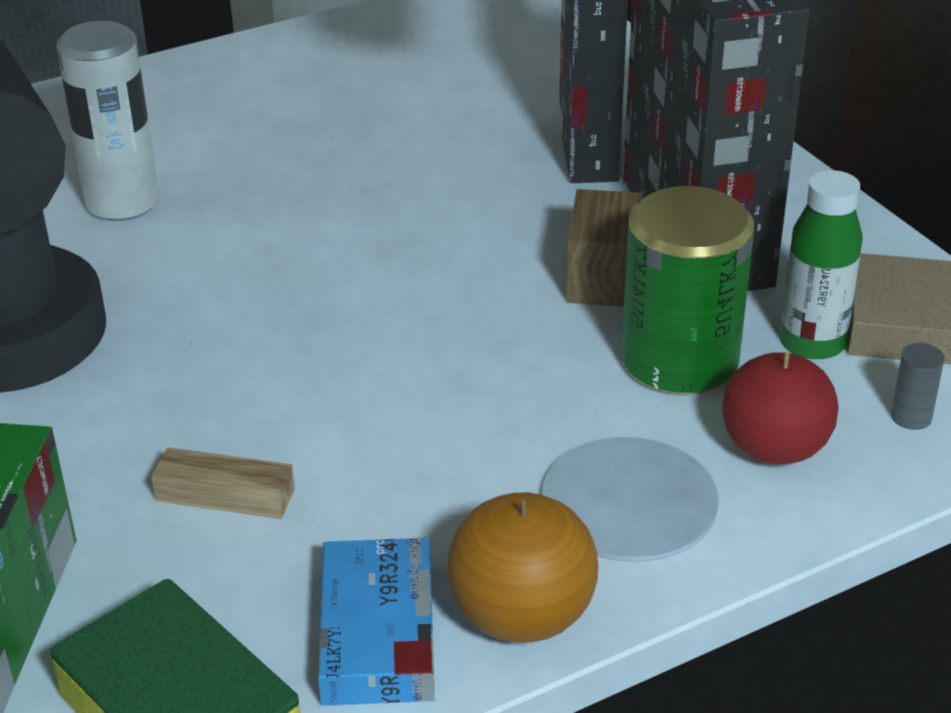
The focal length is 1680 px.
distance camera to the coaster at 635,497: 0.959 m
the box at 376,622 observed depth: 0.860 m
the point at 614,343 z distance from camera: 1.079 m
depth at the can at 685,289: 0.983 m
sensor-to-point at 58,437 distance: 1.011 m
